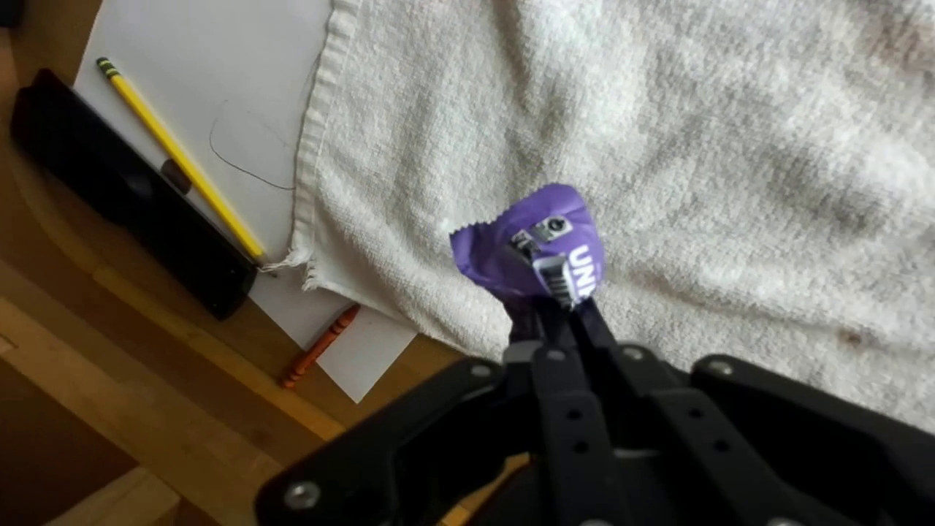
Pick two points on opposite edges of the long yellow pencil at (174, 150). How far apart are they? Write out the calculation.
Physical size ≈ 16.2 cm
Opposite edges: (100, 58), (265, 262)
Apparent size = √((265 − 100)² + (262 − 58)²) = 262 px
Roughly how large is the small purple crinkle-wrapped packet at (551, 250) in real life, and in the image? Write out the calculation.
Physical size ≈ 3.8 cm
Opposite edges: (481, 286), (595, 228)
Apparent size = √((595 − 481)² + (286 − 228)²) = 128 px
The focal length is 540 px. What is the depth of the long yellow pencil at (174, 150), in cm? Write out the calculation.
Distance = focal length × physical size ÷ apparent size = 540 × 16.2 ÷ 262 = 33.4 cm
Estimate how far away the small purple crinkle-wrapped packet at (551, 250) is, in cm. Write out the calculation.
Distance = focal length × physical size ÷ apparent size = 540 × 3.8 ÷ 128 = 16.0 cm
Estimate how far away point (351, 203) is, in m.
0.303
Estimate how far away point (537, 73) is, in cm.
24.2
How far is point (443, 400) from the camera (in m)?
0.109
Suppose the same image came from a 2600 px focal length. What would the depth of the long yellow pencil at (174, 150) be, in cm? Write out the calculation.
Distance = focal length × physical size ÷ apparent size = 2600 × 16.2 ÷ 262 = 160.8 cm
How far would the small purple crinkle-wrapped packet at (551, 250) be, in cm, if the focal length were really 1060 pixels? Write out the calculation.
Distance = focal length × physical size ÷ apparent size = 1060 × 3.8 ÷ 128 = 31.5 cm
